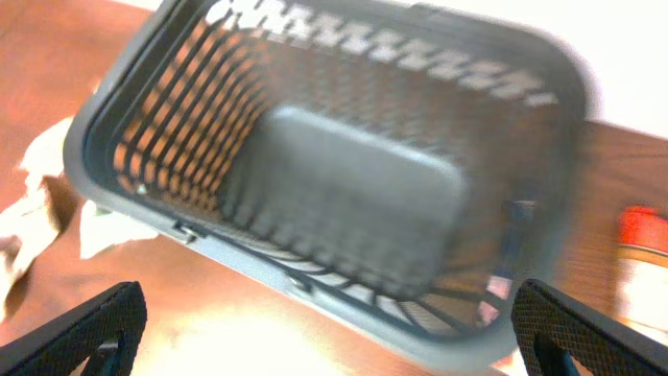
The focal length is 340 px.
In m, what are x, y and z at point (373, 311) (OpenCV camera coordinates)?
(0.031, 0.092, 0.248)

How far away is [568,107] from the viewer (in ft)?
0.984

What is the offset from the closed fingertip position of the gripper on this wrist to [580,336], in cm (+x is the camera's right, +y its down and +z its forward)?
(4.7, -0.7, -3.3)

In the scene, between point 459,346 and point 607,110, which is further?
point 607,110

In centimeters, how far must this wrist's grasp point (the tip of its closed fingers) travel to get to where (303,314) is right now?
43.9

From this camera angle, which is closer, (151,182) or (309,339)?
(151,182)

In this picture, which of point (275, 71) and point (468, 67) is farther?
point (275, 71)

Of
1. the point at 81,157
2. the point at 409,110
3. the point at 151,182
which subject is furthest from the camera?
the point at 409,110

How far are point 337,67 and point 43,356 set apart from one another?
0.429 m

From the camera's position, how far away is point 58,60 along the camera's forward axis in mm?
717

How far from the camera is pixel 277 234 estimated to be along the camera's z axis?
52.0 centimetres

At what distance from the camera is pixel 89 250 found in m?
0.569

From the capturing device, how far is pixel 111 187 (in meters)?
0.306

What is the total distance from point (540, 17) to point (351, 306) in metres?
0.453

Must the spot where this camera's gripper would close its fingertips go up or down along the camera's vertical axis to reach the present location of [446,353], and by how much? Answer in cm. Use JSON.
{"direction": "down", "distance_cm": 7.9}

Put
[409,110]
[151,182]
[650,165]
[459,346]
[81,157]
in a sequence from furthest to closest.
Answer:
1. [650,165]
2. [409,110]
3. [151,182]
4. [81,157]
5. [459,346]

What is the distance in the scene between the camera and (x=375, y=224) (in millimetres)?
508

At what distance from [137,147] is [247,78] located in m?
0.187

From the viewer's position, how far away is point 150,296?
9.1 centimetres

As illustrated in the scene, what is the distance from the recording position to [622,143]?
538 mm

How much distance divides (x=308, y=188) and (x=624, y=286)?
46.5 centimetres

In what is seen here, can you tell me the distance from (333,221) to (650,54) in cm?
47.1

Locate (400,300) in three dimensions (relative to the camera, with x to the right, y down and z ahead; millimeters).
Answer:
(97, 159, 473)

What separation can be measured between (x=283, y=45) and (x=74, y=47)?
1.899 ft

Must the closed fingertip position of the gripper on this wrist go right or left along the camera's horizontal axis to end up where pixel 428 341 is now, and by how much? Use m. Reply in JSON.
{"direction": "right", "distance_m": 0.068}

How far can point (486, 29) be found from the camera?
0.311m

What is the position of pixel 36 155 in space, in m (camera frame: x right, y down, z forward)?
(-0.532, -0.056, 0.604)
